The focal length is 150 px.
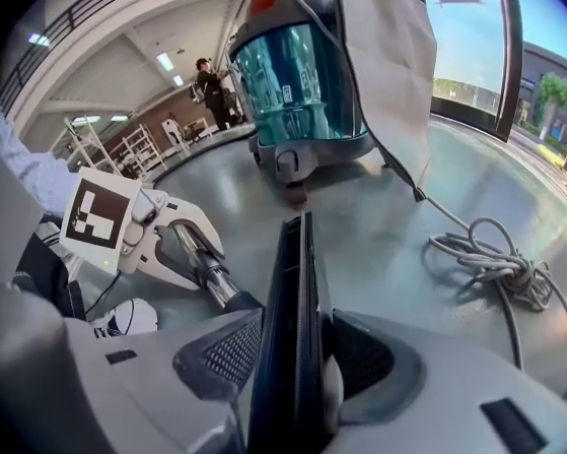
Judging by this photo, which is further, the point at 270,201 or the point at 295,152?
the point at 270,201

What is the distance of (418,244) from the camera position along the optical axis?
0.180m

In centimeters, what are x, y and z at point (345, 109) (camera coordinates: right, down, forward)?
(11.1, -22.4, 23.6)

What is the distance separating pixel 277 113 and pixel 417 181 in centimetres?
26.5

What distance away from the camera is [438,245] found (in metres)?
0.147

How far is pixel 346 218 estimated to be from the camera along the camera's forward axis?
253 millimetres

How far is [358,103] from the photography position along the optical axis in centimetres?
13.1

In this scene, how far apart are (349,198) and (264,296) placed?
238 mm

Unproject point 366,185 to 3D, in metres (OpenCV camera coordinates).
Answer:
(0.182, -0.094, 0.305)

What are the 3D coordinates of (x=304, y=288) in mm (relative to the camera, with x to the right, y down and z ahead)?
(15, 45, 105)

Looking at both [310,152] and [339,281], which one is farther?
[310,152]

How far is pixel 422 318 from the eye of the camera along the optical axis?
0.385 ft

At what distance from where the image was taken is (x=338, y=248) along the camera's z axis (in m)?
0.218

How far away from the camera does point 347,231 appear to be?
0.235 m

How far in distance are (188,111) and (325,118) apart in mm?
6085

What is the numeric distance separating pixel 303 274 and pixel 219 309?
15.8cm

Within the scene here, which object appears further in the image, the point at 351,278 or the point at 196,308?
the point at 196,308

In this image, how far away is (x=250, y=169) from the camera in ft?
1.734

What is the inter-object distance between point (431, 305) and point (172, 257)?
0.457 meters

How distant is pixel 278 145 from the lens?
28.6 cm

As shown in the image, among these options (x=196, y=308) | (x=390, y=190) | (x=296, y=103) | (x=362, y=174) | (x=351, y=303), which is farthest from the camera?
(x=362, y=174)

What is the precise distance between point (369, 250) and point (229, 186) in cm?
43.2

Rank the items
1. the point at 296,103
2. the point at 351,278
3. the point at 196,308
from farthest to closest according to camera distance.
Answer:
1. the point at 296,103
2. the point at 196,308
3. the point at 351,278
